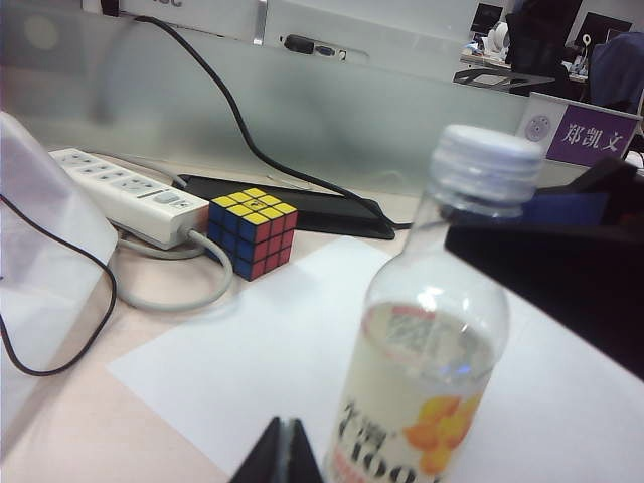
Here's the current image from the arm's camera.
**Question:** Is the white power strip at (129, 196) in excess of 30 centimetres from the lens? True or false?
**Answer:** true

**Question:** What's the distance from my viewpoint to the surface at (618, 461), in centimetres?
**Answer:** Estimated at 30.8 centimetres.

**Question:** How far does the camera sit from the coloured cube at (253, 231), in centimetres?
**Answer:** It's roughly 38.4 centimetres from the lens.

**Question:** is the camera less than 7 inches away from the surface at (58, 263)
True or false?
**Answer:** false

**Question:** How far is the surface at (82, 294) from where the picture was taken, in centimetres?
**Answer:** 30.8 centimetres.

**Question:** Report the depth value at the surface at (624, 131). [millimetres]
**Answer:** I'd say 658 millimetres.

